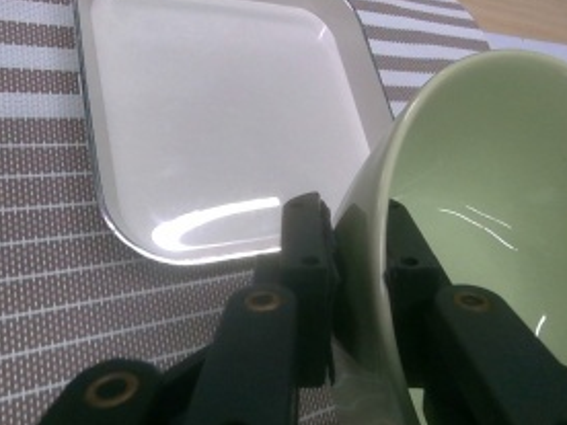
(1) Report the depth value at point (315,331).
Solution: Close to 75 mm.
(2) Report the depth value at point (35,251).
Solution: Close to 163 mm.
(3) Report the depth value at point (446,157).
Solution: Close to 140 mm.
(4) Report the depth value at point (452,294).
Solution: Close to 68 mm.
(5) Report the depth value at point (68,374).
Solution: Close to 156 mm.
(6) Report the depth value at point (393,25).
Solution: Close to 296 mm.
